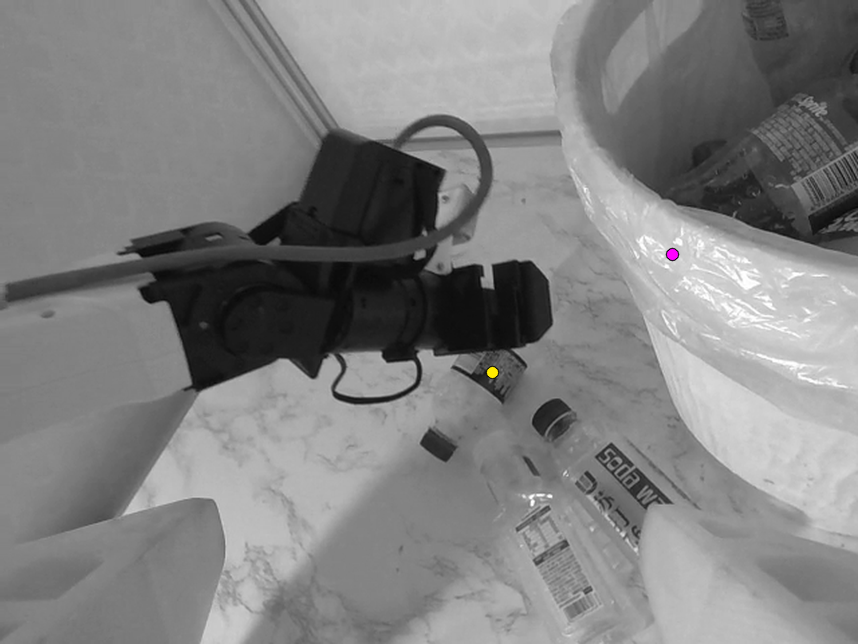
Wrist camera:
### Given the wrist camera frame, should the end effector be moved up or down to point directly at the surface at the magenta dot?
up

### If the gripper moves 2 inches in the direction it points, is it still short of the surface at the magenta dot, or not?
yep

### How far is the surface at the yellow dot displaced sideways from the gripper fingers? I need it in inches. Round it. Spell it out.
right two inches

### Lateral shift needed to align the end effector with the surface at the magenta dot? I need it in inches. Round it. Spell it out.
right three inches

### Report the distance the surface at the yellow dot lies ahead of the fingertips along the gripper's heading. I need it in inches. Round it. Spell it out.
thirteen inches

